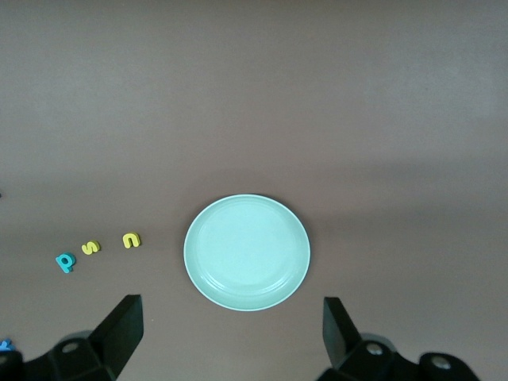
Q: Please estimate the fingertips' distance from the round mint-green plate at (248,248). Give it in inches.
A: 13.3
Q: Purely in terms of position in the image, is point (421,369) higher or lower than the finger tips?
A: lower
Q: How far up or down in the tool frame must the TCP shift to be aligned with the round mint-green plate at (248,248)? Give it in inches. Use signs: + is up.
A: -2.8
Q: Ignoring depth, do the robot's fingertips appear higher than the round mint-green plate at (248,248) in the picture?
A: no
